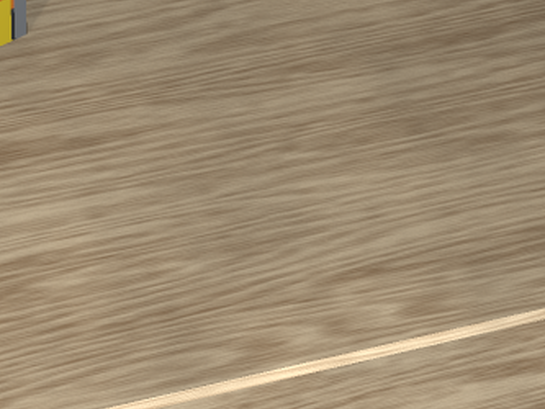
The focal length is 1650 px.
### The spot at pixel (445, 388) and the spot at pixel (53, 256): which one is nearer to the camera?
(A) the spot at pixel (445, 388) (B) the spot at pixel (53, 256)
B

### Between the spot at pixel (225, 184) and the spot at pixel (277, 257), what's the distance?
(A) 65 millimeters (B) 34 millimeters
B

### Estimate depth: the spot at pixel (475, 148).
(A) 593 millimeters (B) 986 millimeters
A

### Estimate the distance from the camera to the spot at pixel (99, 4).
(A) 399 millimeters (B) 609 millimeters
B

